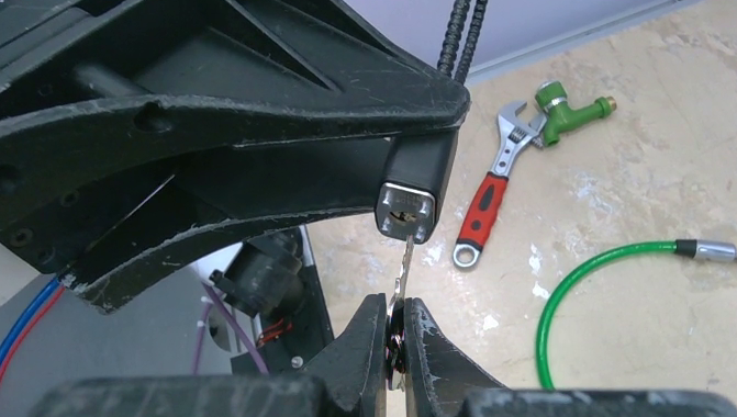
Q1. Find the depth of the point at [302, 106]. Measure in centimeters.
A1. 12.6cm

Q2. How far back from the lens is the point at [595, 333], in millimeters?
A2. 503mm

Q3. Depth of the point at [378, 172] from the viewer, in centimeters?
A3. 16.3cm

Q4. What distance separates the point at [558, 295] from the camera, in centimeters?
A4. 52.4cm

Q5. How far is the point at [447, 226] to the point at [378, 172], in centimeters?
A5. 45.4cm

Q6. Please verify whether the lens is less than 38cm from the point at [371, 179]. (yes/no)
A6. yes

